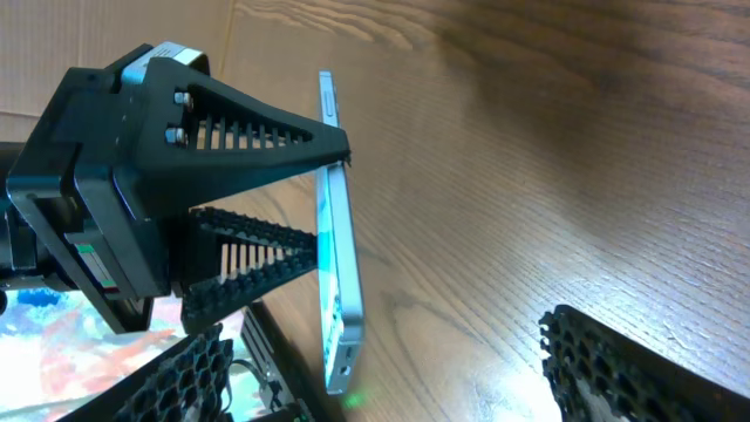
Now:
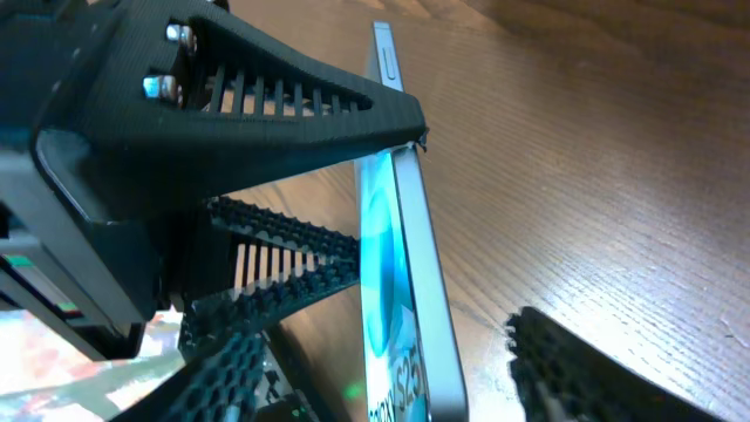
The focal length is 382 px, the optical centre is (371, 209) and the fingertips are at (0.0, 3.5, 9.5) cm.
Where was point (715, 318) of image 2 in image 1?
[659, 322]
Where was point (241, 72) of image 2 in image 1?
[223, 119]
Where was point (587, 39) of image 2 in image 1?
[547, 71]
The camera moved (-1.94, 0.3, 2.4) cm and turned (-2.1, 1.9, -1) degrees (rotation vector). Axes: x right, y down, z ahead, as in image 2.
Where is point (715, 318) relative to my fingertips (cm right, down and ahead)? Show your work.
In image 1: (659, 322)
Lens distortion: small
Without the rotation = (659, 322) rotated by (2.1, -1.9, 1) degrees = (635, 309)
Parallax in x = 635 - 715 = -80 px
Pixels from centre = 635 - 371 = 264 px
Depth = (focal length * move right - pixels from centre * move ahead) / parallax = (382 * (-1.94) - 264 * 2.4) / (-80) = (-741.08 - 633.6) / (-80) = -1374.68 / (-80) = 17.2 cm
Right of the camera: about 15.7 cm
Down from the camera: about 5.0 cm
From the fingertips = (right, down, depth) - fingertips = (15.7, 5.0, 17.2) - (0.0, 3.5, 9.5) = (15.7, 1.5, 7.7) cm
Is that point where the fingertips would close? no
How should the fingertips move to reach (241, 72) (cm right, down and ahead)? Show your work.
In image 1: (223, 119)
Lens distortion: small
Without the rotation = (223, 119) rotated by (2.1, -1.9, 1) degrees = (208, 100)
Parallax in x = 208 - 241 = -33 px
Pixels from centre = 208 - 371 = -163 px
Depth = (focal length * move right - pixels from centre * move ahead) / parallax = (382 * (-1.94) - (-163) * 2.4) / (-33) = (-741.08 - (-391.2)) / (-33) = -349.88 / (-33) = 10.6 cm
Right of the camera = (x - centre x) * depth / focal length = (241 - 371) * 10.6 / 382 = -3.6 cm
Down from the camera = (y - centre y) * depth / focal length = (72 - 209) * 10.6 / 382 = -3.8 cm
From the fingertips = (right, down, depth) - fingertips = (-3.6, -3.8, 10.6) - (0.0, 3.5, 9.5) = (-3.6, -7.3, 1.1) cm
Is that point where the fingertips would close? no
